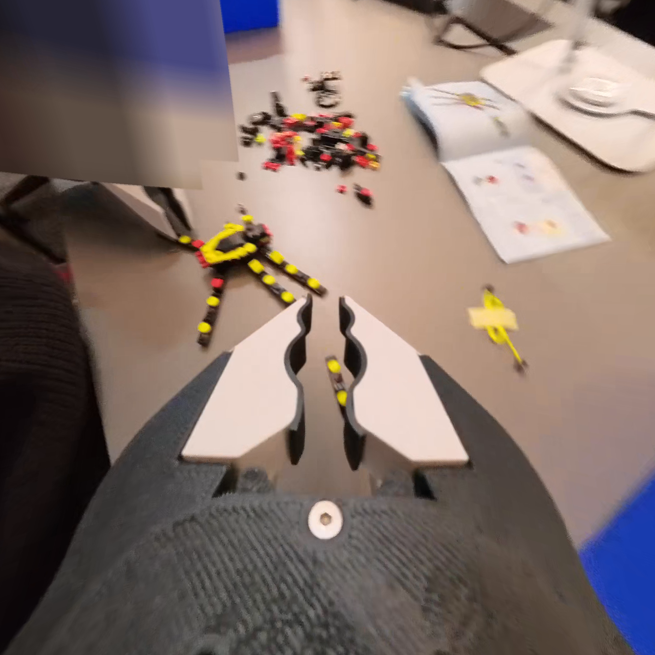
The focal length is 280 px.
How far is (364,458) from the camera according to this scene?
76mm

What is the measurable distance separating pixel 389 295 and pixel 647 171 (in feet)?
1.023

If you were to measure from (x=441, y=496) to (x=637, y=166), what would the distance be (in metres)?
0.423

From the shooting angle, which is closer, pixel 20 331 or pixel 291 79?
pixel 20 331

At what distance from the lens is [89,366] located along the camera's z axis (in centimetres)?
22.1

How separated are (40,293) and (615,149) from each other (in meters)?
0.538

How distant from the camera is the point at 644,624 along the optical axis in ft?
0.510

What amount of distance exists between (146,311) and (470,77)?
47.6 cm

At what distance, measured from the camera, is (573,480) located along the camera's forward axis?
0.184m

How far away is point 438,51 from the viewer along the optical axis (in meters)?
0.389

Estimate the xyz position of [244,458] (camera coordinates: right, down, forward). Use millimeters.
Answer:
(-18, 29, 64)

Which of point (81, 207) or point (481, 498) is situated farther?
point (81, 207)

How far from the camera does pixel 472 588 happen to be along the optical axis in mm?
43

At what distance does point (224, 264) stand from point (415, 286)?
167mm

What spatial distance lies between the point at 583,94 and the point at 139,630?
0.529m

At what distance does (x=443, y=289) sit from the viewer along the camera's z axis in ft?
0.796

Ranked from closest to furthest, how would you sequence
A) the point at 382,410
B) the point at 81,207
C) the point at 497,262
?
the point at 382,410 → the point at 497,262 → the point at 81,207

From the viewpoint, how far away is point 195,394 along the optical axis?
79 mm

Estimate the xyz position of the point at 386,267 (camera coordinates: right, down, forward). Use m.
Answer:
(0.053, -0.053, 0.252)

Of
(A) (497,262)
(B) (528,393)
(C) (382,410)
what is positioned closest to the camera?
(C) (382,410)

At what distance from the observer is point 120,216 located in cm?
28.1

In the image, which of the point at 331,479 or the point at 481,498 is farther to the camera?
the point at 331,479

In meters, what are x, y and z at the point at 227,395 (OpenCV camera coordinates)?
(-0.028, 0.019, 0.079)
